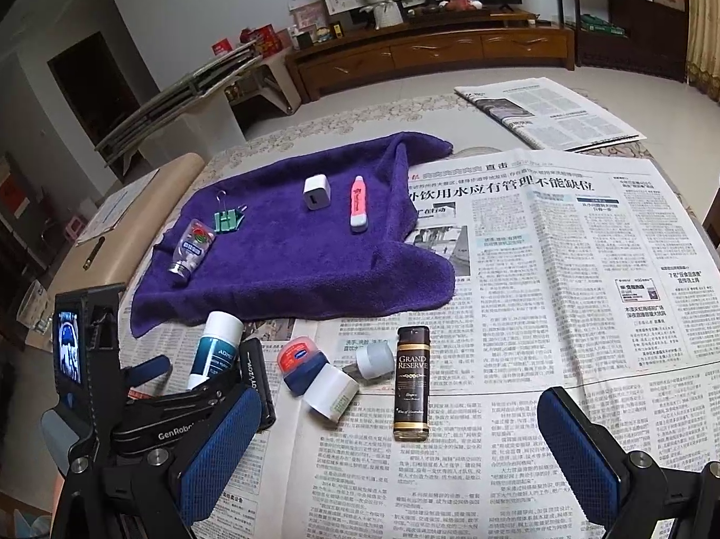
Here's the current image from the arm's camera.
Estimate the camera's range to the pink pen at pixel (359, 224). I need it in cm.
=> 30.1cm.
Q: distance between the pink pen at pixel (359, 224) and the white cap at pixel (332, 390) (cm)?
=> 16.3cm.
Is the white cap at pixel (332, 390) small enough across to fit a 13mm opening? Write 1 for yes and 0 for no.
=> 0
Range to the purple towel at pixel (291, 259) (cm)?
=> 31.1cm.
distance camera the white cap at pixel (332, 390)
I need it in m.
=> 0.199m.
